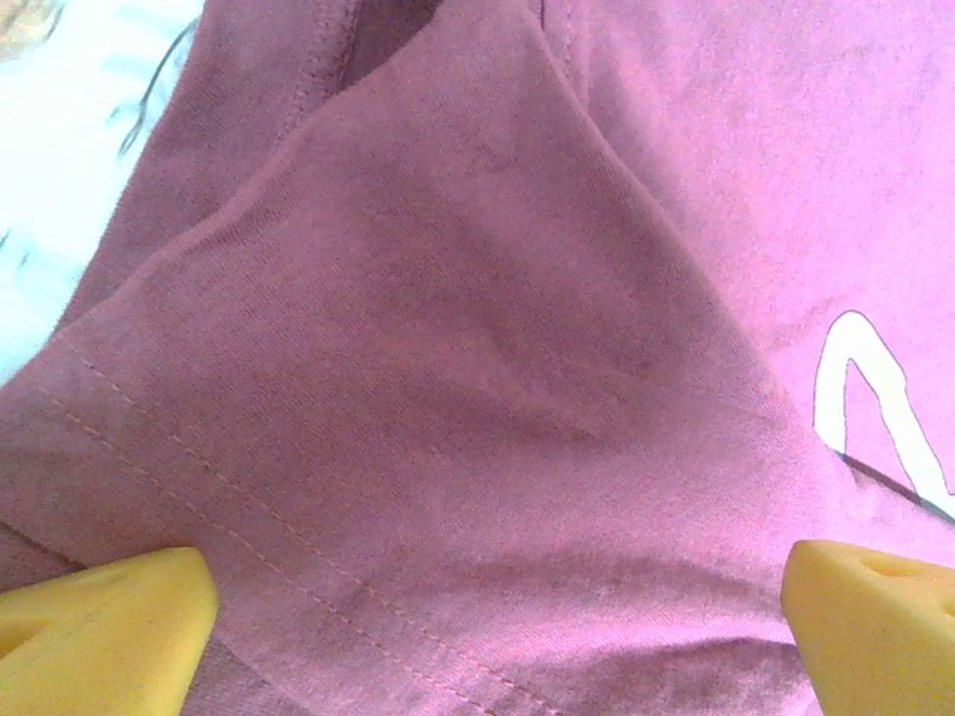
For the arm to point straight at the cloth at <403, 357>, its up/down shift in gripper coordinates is 27 mm up.
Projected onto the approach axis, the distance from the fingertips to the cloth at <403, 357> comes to 25 mm.
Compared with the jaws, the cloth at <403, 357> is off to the left.
